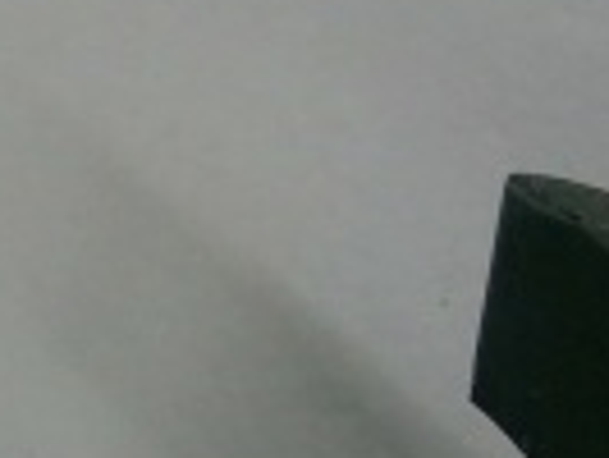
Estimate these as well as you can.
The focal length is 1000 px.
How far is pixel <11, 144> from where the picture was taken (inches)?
6.0

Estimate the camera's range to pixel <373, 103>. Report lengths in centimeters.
15.5

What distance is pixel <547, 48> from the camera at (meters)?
0.159

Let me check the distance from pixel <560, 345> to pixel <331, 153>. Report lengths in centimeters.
6.3

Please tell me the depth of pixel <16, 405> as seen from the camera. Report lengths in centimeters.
13.6

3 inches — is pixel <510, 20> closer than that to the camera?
No

